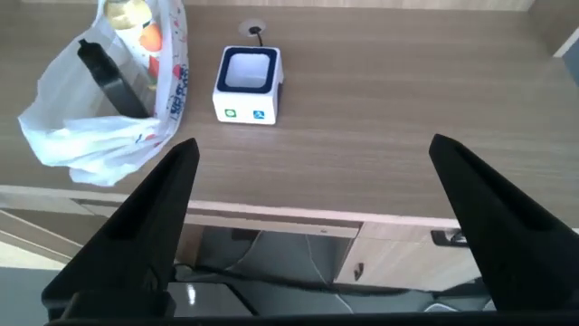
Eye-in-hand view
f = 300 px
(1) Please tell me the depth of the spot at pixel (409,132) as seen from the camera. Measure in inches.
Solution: 18.3 inches
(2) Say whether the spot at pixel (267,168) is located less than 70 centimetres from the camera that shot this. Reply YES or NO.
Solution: YES
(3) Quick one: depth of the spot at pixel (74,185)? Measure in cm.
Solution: 42.7 centimetres
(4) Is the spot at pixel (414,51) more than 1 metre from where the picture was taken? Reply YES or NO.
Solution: NO
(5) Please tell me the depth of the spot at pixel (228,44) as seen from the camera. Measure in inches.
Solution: 23.2 inches
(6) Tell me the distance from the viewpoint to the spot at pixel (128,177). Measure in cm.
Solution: 43.1 centimetres
